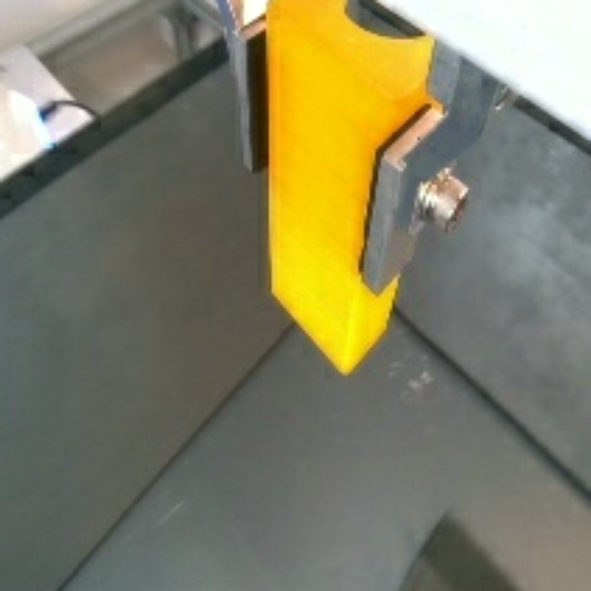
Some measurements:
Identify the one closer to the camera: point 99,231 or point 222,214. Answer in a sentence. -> That's point 99,231.
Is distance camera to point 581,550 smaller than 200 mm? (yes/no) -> no
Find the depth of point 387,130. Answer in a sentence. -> Its depth is about 114 mm.
